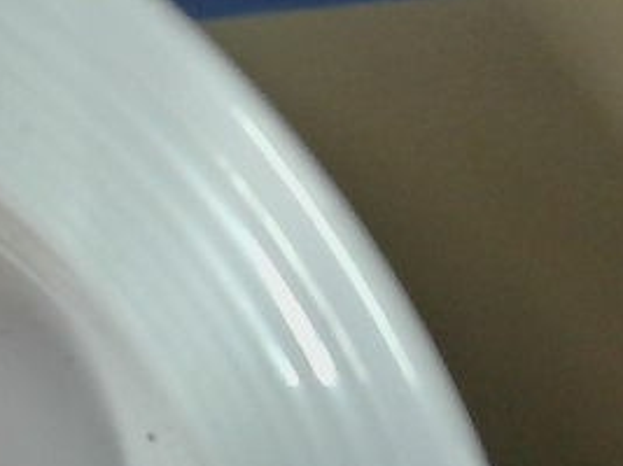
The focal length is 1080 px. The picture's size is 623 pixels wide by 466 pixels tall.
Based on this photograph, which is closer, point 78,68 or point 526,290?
point 78,68

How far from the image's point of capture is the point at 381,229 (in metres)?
0.133

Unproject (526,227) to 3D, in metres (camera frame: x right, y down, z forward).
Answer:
(0.024, -0.001, 0.127)

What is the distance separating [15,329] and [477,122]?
6.9cm

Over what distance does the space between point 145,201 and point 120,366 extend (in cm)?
3.8

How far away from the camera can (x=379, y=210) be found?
0.132 metres

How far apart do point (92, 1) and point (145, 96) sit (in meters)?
0.011

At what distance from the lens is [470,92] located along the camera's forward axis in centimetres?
12.6

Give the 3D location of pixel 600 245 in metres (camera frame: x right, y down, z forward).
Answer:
(0.031, 0.002, 0.124)

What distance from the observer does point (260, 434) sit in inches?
4.37

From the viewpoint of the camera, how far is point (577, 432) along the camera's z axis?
0.129 metres

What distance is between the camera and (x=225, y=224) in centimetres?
10.6

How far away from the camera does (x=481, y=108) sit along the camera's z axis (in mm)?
126

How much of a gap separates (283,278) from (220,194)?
1.0cm

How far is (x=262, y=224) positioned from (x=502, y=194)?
35 mm

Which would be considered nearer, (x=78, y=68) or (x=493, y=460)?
(x=78, y=68)

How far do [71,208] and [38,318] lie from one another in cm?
3.7

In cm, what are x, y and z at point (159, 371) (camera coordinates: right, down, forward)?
(-1.6, 1.5, 11.6)

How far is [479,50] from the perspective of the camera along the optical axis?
4.91 inches

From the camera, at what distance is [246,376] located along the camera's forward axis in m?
0.110

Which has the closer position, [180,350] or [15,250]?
[180,350]
